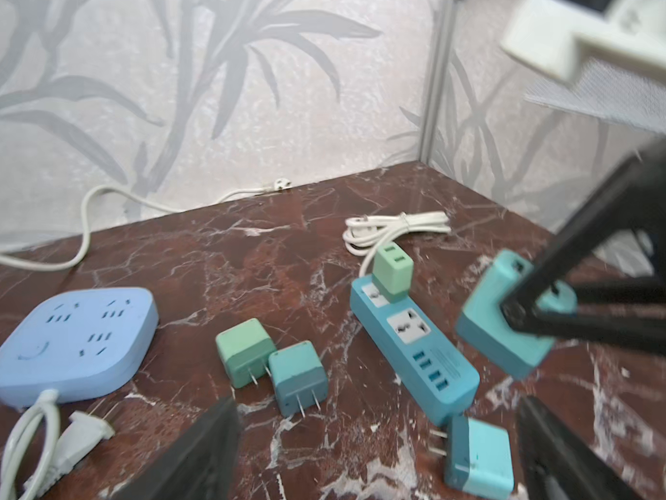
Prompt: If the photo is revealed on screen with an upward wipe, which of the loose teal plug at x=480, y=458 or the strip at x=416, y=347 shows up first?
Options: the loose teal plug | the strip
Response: the loose teal plug

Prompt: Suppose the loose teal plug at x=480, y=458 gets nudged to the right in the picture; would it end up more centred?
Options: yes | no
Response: no

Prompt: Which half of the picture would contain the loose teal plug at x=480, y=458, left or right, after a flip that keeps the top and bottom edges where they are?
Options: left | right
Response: left

